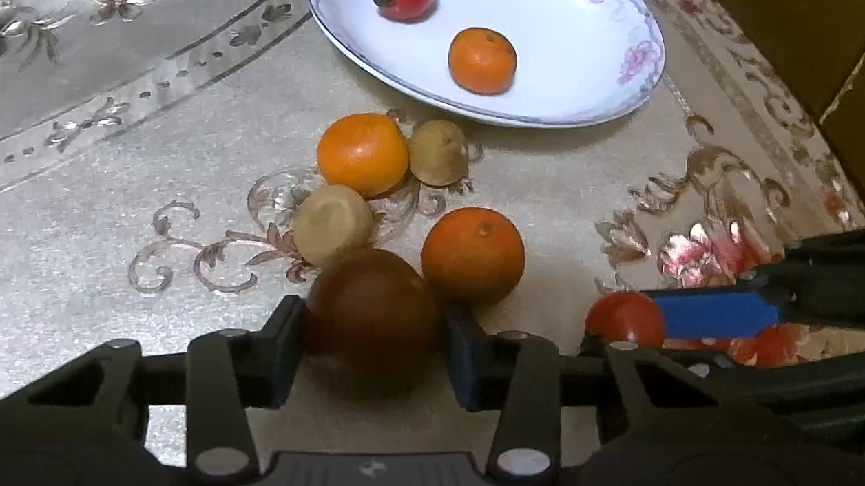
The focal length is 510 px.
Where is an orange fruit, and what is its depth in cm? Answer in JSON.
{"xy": [361, 151], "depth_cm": 18.0}
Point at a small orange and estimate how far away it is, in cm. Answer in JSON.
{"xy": [472, 254], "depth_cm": 15.8}
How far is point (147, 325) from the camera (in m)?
0.158
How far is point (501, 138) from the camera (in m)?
0.220
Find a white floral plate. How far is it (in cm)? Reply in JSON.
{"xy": [582, 34], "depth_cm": 25.5}
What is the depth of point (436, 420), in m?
0.150
